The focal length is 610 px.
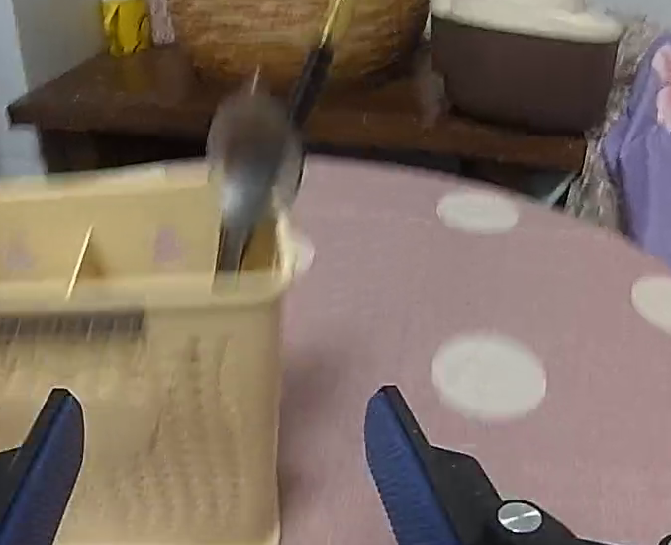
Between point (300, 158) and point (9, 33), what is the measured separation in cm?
81.7

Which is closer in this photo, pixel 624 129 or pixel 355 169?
pixel 355 169

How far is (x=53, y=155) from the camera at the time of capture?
0.879 m

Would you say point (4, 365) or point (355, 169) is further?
point (355, 169)

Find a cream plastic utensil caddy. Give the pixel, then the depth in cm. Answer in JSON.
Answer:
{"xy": [94, 367], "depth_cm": 16.3}

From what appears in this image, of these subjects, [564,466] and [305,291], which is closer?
[564,466]

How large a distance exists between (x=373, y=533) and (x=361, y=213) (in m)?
0.297

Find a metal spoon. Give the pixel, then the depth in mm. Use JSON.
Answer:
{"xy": [251, 169], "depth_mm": 177}

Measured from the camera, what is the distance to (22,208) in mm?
203

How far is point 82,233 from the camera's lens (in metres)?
0.211

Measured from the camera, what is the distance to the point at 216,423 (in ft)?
0.609

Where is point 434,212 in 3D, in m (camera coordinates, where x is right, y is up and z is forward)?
(0.085, 0.050, 0.509)

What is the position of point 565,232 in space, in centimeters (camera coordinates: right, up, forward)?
(19.5, 3.1, 48.7)

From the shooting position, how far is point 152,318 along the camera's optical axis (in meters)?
0.157

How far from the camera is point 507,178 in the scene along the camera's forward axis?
2.414 feet

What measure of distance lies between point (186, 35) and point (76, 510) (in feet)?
2.288

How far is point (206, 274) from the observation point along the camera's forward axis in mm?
225

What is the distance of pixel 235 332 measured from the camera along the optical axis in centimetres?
16.3

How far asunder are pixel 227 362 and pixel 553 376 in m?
0.246
